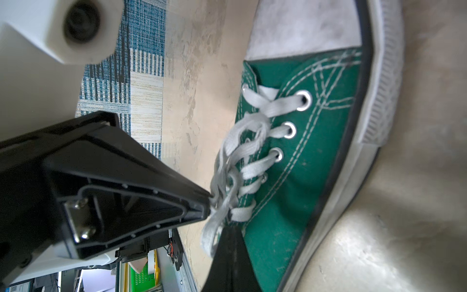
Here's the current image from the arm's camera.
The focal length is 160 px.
left or right to line up w/ the white sole located at (378, 107)? -> Right.
Please report the left/right offset of the shoe located at (307, 136) from the gripper. Answer in centimeters. -> 4.1 cm right.
how far ahead of the gripper tips is the white sole located at (378, 107) along its axis
Answer in centimeters. -> Approx. 0.7 cm.
